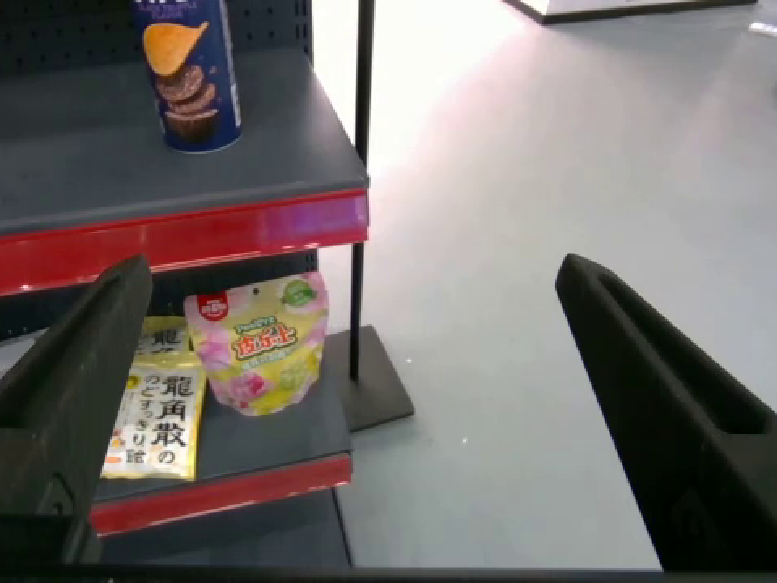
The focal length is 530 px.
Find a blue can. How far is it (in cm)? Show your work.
Pixel: (203, 39)
Edge pixels: (151, 79), (231, 67)
Apparent size = √((231 - 151)² + (79 - 67)²) = 81 px
Actual size ≈ 6.1 cm
Depth = focal length · actual size / apparent size = 530 · 6.1 / 81 = 39.9 cm
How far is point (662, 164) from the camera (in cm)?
215.5
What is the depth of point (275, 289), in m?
0.664
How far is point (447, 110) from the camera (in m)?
2.416
